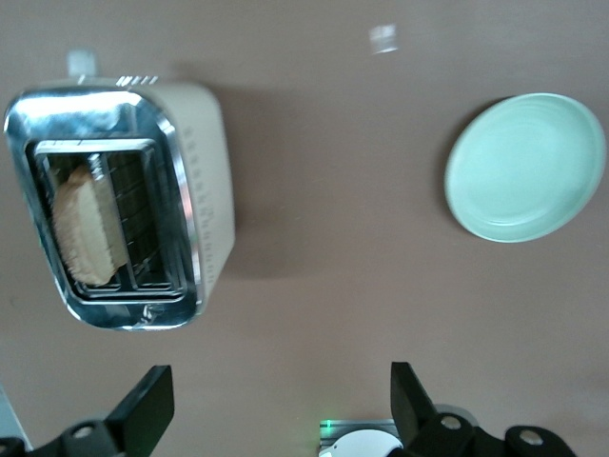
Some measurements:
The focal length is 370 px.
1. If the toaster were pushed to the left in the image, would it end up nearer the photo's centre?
no
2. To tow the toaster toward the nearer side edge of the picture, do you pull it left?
yes
